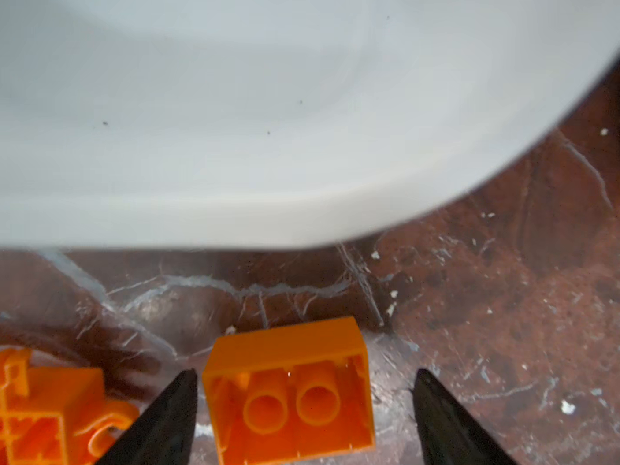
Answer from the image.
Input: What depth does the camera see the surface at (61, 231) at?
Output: ~97 millimetres.
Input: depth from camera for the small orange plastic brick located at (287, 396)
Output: ~92 millimetres.
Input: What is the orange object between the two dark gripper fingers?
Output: A toy building brick
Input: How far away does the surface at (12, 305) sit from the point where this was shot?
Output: ~100 millimetres.
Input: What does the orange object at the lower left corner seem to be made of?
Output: Plastic
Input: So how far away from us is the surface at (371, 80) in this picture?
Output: ~90 millimetres.
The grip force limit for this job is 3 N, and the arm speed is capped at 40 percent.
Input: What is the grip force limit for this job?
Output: The grip force limit is 3 N.
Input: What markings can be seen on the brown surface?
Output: It has pale, irregular veins and small light specks, like marble.
